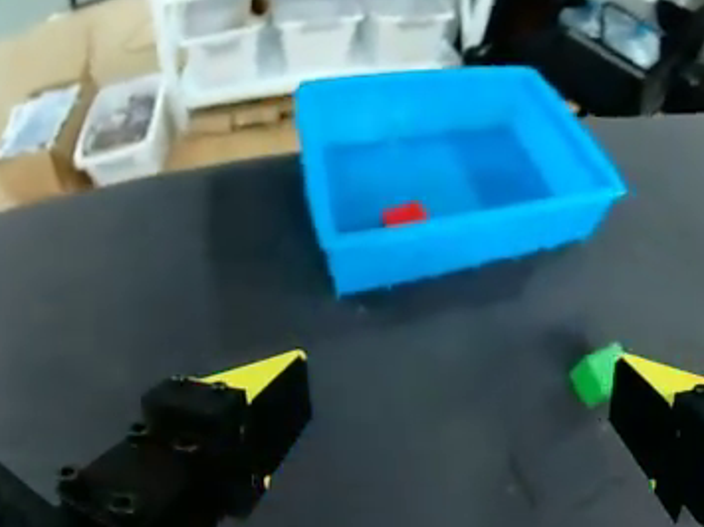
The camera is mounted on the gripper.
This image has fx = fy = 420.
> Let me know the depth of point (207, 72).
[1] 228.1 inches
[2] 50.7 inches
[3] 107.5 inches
[2]
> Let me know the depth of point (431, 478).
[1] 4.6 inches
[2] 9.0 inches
[2]
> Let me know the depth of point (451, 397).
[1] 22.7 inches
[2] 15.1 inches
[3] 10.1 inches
[3]
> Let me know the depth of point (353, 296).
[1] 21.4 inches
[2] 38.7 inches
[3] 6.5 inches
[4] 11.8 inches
[4]
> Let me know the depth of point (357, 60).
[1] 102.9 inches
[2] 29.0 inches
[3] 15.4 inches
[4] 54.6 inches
[4]
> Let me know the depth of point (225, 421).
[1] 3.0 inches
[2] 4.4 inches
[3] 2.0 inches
[1]
